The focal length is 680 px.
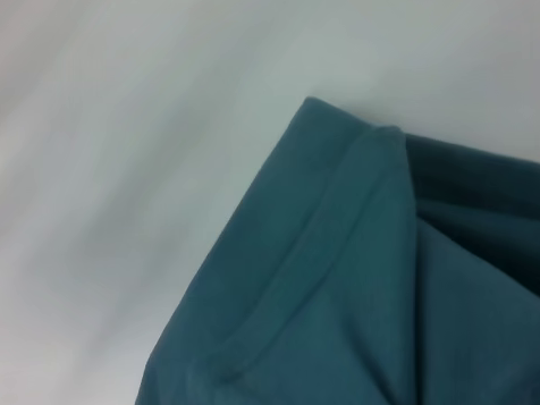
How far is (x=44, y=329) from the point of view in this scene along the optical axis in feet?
1.434

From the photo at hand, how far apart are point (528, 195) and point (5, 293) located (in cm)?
33.9

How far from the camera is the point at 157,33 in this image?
50.7 cm

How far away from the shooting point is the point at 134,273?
0.422 meters

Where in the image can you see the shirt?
[352, 301]

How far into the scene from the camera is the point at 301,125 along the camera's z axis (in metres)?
0.396

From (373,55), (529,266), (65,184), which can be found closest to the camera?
(529,266)

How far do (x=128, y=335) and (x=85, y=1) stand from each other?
0.988 feet

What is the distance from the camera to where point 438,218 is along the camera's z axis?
1.098ft

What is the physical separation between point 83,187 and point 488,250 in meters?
0.281

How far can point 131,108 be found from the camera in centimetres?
48.7

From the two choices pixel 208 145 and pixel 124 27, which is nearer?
pixel 208 145

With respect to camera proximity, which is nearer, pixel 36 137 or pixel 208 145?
pixel 208 145

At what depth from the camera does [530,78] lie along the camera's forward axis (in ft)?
1.151

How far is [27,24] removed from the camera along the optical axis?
0.596 m

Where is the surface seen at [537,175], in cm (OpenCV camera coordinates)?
(12.4, -1.3, 32.3)

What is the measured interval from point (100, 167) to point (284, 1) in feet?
0.554

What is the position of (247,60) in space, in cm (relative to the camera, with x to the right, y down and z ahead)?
(-1.5, -9.3, 45.0)
